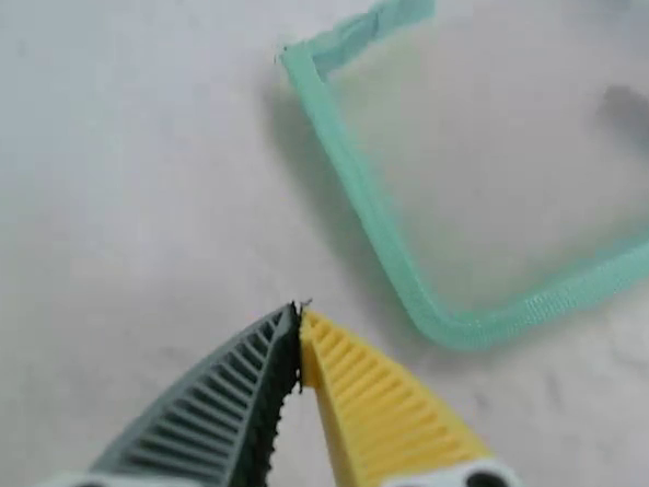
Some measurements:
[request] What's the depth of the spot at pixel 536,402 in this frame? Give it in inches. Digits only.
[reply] 7.0
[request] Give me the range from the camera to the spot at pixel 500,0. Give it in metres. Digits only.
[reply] 0.210
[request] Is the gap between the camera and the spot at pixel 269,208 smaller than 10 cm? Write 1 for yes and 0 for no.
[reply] 0
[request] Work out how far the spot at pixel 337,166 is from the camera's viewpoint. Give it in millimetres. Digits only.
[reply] 192
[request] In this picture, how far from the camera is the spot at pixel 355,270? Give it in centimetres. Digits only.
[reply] 20.0
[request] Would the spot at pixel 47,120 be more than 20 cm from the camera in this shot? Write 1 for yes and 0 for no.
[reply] 1
